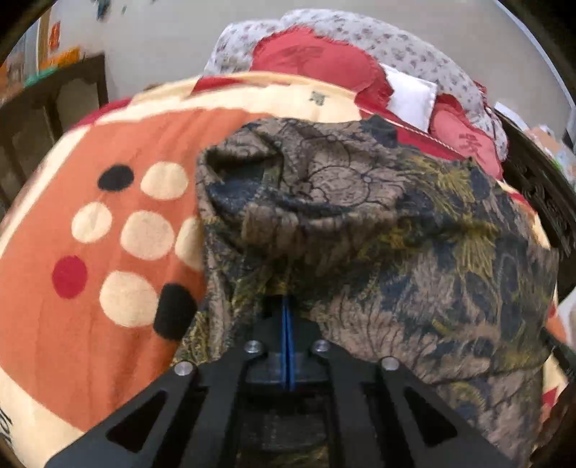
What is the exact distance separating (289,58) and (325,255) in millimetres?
615

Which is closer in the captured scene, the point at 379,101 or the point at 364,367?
the point at 364,367

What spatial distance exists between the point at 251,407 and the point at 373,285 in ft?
0.29

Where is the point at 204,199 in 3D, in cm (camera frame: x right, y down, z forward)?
(-3.7, -2.3, 10.4)

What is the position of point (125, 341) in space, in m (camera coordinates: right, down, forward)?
(-0.079, 0.049, 0.086)

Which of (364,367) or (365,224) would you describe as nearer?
(364,367)

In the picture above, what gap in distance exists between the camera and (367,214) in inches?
4.65

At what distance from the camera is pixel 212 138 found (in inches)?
5.99

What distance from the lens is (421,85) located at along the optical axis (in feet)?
1.56

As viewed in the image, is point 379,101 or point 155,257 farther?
point 379,101

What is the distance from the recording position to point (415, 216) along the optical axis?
127 millimetres

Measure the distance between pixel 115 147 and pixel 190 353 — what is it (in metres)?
0.19

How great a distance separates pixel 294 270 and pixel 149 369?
0.296 ft

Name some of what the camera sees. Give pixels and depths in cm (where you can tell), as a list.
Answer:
- dark floral garment (360, 202): 12.5 cm
- dark wooden table (54, 104)
- white cushion (410, 94): 46.9 cm

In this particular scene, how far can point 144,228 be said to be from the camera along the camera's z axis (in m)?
0.12

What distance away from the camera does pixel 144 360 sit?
83mm

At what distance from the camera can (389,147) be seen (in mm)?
150

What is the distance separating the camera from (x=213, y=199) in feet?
0.33
